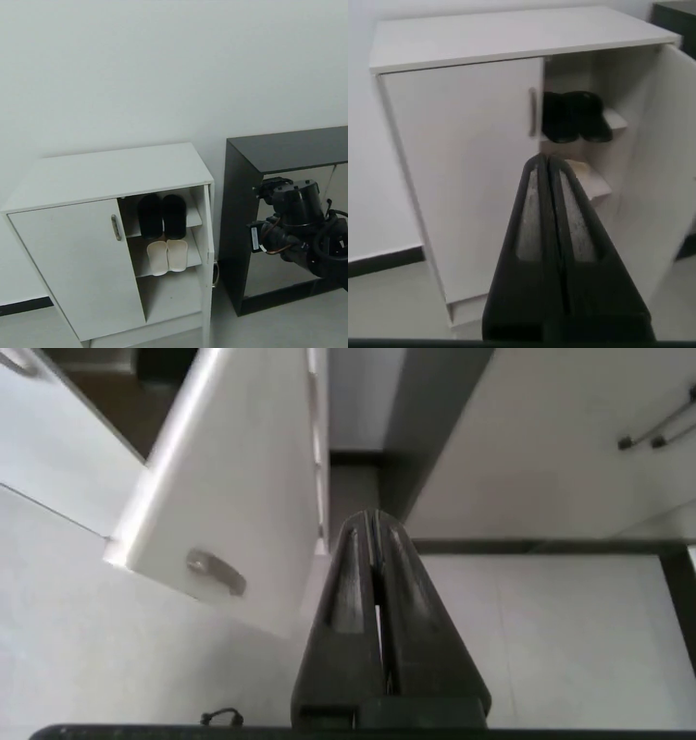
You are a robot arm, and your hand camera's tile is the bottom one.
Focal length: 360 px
- distance from camera to the spot at pixel [435, 439]?
- about 55.3 centimetres
- Looking at this photo, what's the depth of the spot at pixel [420, 445]?
- about 64.9 centimetres
- So which is further, the spot at pixel [171, 718] or the spot at pixel [440, 413]?
- the spot at pixel [171, 718]
- For the spot at pixel [93, 526] and the spot at pixel [474, 642], which is farther from the camera?
- the spot at pixel [474, 642]
- From the camera, how far is the spot at pixel [149, 396]?
- about 47.2 centimetres
- What's the as-the-crow-flies distance from the spot at pixel [474, 642] to the spot at pixel [149, 396]?
- about 97.9 centimetres
- How far from the spot at pixel [93, 526] is the spot at pixel [440, 413]?
- about 84.5 centimetres
